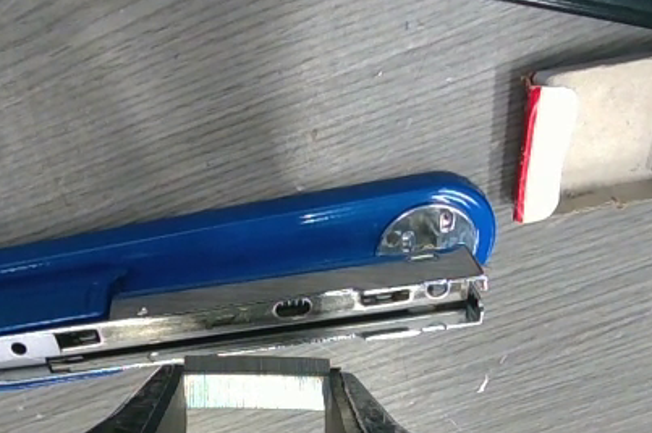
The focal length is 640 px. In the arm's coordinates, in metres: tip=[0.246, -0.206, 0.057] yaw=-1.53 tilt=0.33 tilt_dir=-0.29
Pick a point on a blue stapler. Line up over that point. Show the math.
Blue stapler: pixel (376, 260)
Where the gripper would land: (249, 378)
Gap right in the picture ~ 0.036 m
Gap up in the picture ~ 0.016 m
Picture right, in the arm's axes = (cos(yaw), sin(yaw)) = (cos(-1.53), sin(-1.53)) = (0.041, -0.999)
Picture up, in the arm's axes = (-sin(yaw), cos(yaw)) = (0.999, 0.041)
Move = gap right * picture right + gap up * picture up = 0.036 * (0.041, -0.999) + 0.016 * (0.999, 0.041) = (0.017, -0.035) m
New position = tip + move = (0.246, -0.206) + (0.017, -0.035) = (0.263, -0.241) m
Distance to move = sqrt(0.017**2 + (-0.035)**2) = 0.039 m
Lined up to begin with (within 0.02 m)? 0.039 >= 0.02, so no
